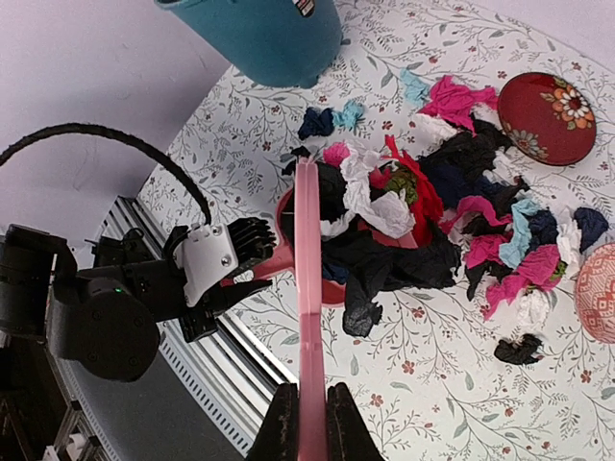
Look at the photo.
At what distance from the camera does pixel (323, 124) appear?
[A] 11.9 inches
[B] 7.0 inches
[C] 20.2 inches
[C]

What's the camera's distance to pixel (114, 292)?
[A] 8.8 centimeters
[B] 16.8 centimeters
[B]

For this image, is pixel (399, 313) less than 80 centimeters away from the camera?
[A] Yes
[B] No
[A]

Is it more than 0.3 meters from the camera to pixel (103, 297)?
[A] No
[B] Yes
[A]

